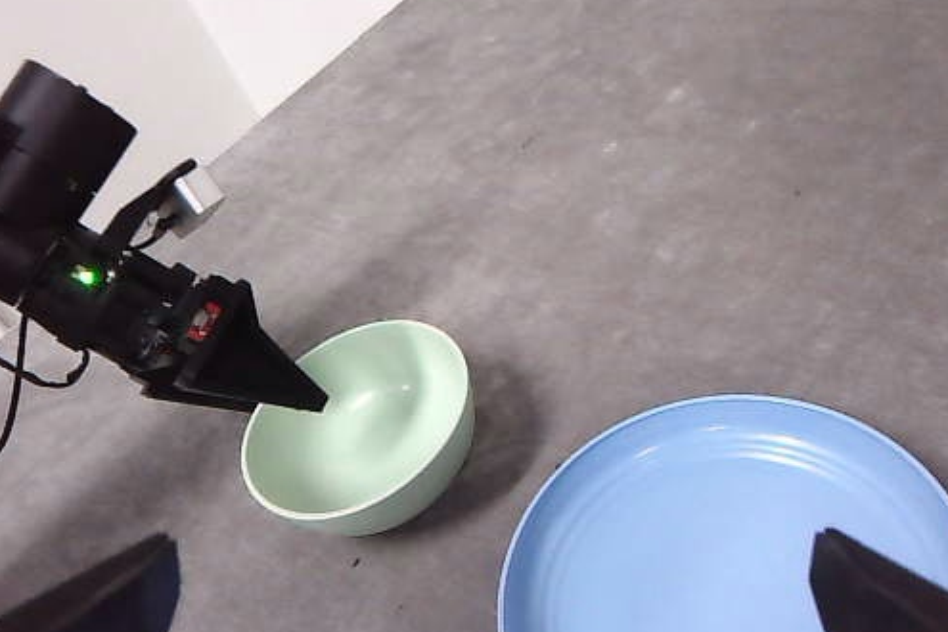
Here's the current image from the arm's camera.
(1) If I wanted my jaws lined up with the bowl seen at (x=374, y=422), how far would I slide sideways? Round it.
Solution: Estimate: 7 centimeters to the left.
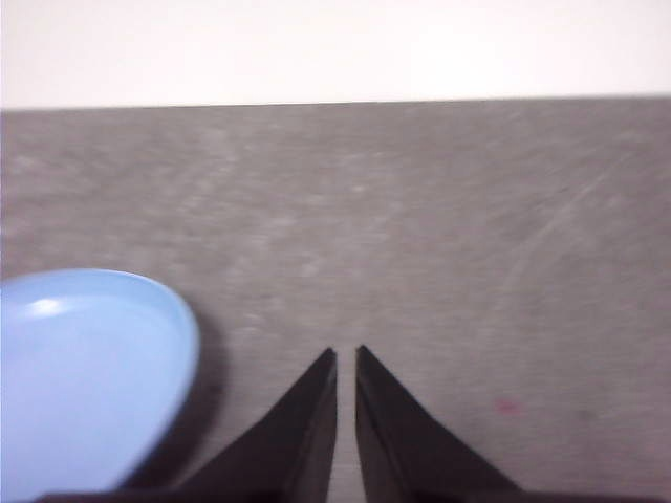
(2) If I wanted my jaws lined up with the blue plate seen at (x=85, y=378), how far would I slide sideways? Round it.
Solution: Estimate: 15 centimeters to the left.
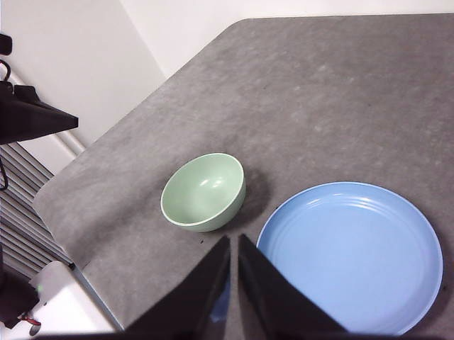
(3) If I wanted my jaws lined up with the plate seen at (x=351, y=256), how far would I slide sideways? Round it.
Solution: Estimate: 14 centimeters to the right.
